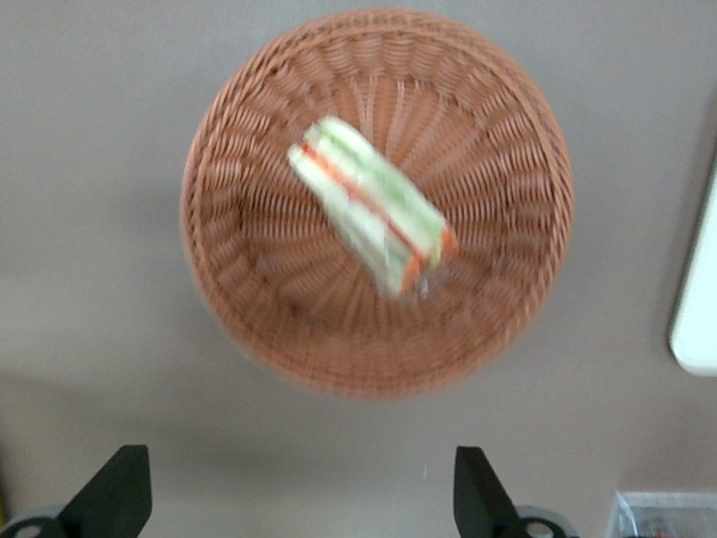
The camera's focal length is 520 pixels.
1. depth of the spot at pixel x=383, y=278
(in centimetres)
37.7cm.
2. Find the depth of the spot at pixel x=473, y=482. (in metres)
0.124m.
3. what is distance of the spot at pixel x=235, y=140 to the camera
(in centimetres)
38.8cm.
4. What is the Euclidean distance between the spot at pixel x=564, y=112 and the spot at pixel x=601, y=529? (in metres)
0.437m.
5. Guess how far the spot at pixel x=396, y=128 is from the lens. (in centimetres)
40.9cm.
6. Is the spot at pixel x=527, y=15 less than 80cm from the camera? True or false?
True.
